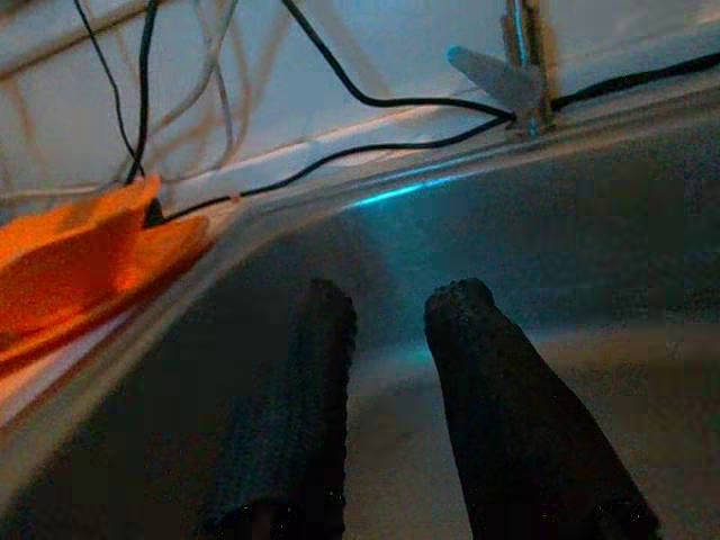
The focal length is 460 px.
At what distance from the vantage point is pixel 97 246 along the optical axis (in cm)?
28.0

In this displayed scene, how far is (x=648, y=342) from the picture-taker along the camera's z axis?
0.34 meters

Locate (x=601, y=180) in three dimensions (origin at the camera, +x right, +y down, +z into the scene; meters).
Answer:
(0.168, -0.059, 0.315)

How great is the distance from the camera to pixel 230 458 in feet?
0.20

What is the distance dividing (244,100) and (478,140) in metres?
0.23

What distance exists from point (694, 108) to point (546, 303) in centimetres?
16.6

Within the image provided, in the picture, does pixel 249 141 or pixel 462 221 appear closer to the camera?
pixel 462 221

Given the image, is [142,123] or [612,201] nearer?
[612,201]

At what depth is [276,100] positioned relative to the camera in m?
0.44

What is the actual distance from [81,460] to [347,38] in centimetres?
36.6

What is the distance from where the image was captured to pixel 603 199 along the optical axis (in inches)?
12.58

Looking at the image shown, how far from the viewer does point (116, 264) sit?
11.99 inches

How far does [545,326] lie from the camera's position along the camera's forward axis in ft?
1.22

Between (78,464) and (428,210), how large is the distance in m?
0.27

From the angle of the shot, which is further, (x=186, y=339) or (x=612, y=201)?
(x=612, y=201)

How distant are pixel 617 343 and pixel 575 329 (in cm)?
3.2

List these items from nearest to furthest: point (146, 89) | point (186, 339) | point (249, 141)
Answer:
1. point (186, 339)
2. point (146, 89)
3. point (249, 141)

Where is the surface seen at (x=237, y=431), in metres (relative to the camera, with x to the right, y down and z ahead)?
(-0.018, 0.023, 0.063)

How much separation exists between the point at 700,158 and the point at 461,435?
1.031ft

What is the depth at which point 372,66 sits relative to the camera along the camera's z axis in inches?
15.84

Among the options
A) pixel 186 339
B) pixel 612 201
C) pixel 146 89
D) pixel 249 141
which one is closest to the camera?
pixel 186 339

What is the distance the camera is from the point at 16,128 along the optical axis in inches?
20.05

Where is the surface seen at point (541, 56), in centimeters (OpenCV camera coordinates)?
(13.0, -15.1, 32.5)
